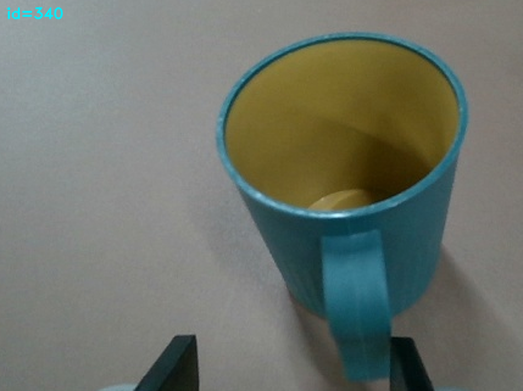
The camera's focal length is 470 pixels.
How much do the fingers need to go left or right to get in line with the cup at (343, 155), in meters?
right: 0.020 metres
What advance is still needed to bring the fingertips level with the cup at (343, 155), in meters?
around 0.066 metres
